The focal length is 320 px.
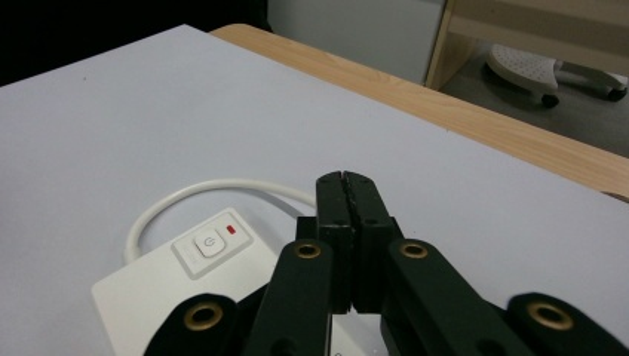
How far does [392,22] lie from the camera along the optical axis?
133.7cm

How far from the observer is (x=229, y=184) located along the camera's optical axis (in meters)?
0.239

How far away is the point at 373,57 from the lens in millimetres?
1470

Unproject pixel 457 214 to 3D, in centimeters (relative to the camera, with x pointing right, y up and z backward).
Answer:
(10.2, -2.6, -22.9)

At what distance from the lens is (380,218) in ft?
0.260

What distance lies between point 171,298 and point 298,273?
0.403 ft

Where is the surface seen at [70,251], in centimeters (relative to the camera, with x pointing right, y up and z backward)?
(-15.6, -4.7, -20.5)

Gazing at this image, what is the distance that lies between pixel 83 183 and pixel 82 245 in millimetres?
63

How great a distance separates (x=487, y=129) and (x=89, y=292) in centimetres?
36.3

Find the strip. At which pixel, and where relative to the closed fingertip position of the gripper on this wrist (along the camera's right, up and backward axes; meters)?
[169,289], offset (-0.081, -0.050, -0.049)

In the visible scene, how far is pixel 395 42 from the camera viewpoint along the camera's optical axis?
1.372m

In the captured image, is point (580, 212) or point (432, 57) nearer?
point (580, 212)

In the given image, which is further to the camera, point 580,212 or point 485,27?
point 485,27

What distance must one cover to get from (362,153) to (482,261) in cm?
12.2

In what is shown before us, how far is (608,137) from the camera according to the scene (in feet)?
4.304

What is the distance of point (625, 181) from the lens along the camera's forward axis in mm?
282

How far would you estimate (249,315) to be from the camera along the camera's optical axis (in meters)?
0.062

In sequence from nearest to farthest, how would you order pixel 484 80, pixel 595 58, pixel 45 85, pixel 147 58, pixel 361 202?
pixel 361 202, pixel 45 85, pixel 147 58, pixel 595 58, pixel 484 80
